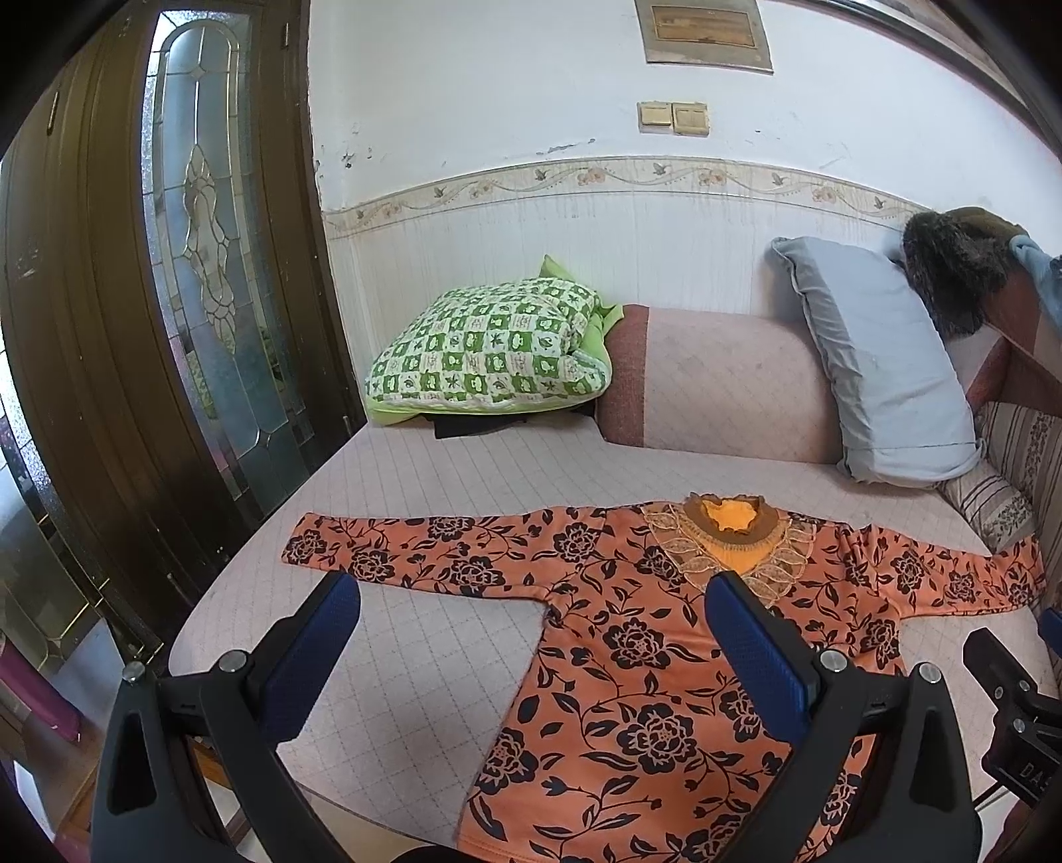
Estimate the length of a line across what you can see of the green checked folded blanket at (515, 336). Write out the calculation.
Actual size ≈ 49.1 cm
Endpoints: (385, 348), (611, 328)
Size in pixels = √((611 − 385)² + (348 − 328)²) = 227 px
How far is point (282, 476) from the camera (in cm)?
103.9
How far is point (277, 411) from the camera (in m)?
1.00
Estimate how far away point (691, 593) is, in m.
0.46
